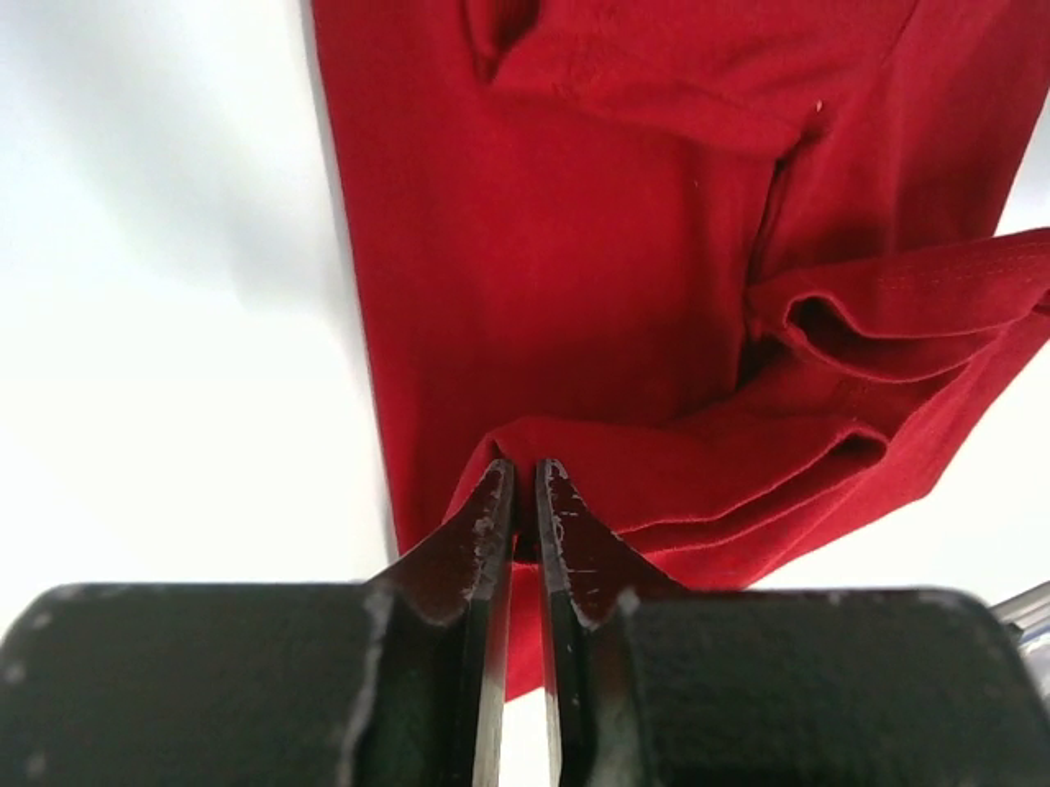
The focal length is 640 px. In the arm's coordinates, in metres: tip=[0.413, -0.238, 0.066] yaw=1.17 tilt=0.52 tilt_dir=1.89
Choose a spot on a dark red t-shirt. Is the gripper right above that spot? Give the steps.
Dark red t-shirt: pixel (625, 248)
Spot straight below the gripper: (459, 377)
Error right in the picture ≈ 0.052 m
Error up in the picture ≈ 0.031 m
Picture right, in the arm's axes = (cos(yaw), sin(yaw)) = (cos(1.17), sin(1.17)) = (0.390, 0.921)
Picture up, in the arm's axes = (-sin(yaw), cos(yaw)) = (-0.921, 0.390)
Move = error right × picture right + error up × picture up = 0.052 × (0.390, 0.921) + 0.031 × (-0.921, 0.390) = (-0.008, 0.060) m
Target = tip + move = (0.413, -0.238) + (-0.008, 0.060) = (0.405, -0.178) m
Distance to move = √((-0.008)² + 0.060²) = 0.061 m
Lined up (within 0.02 m)? 0.061 ≥ 0.02, so no
